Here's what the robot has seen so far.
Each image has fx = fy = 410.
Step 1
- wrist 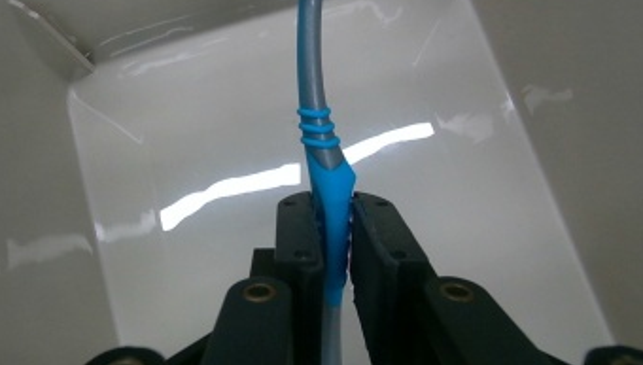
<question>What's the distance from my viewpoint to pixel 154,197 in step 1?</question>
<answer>I'd estimate 15.6 centimetres.</answer>
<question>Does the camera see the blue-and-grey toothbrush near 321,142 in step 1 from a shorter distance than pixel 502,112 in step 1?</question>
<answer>Yep</answer>
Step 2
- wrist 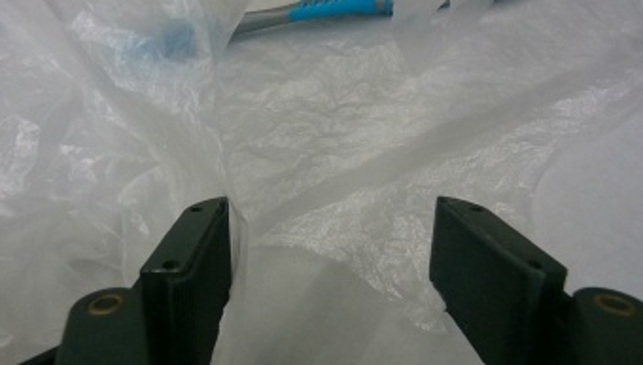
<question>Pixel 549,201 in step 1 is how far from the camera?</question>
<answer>Somewhere near 16.3 centimetres.</answer>
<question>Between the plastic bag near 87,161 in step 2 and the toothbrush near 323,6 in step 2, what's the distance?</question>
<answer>Approximately 11.9 centimetres.</answer>
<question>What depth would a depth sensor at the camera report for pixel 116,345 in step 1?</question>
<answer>The depth is 14.3 centimetres.</answer>
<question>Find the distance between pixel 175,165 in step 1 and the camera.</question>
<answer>Maybe 15.9 centimetres.</answer>
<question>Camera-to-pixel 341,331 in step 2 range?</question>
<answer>It's 12.8 centimetres away.</answer>
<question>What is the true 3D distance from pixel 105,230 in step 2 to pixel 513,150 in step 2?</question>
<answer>Straight line: 15.1 centimetres.</answer>
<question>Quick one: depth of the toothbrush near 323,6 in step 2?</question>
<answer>Looks like 18.2 centimetres.</answer>
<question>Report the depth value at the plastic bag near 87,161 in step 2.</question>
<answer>16.1 centimetres.</answer>
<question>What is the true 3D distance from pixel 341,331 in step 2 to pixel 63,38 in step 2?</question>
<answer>Just about 18.5 centimetres.</answer>
